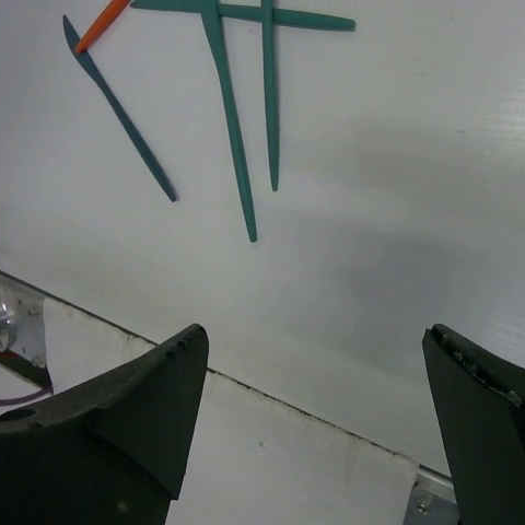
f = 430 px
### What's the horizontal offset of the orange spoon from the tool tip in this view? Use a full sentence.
The side-to-side move that centers the gripper on the orange spoon is 17.4 centimetres to the left.

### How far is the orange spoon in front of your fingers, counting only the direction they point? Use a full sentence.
In the pointing direction, the distance still to close between the jaws and the orange spoon is 28.5 centimetres.

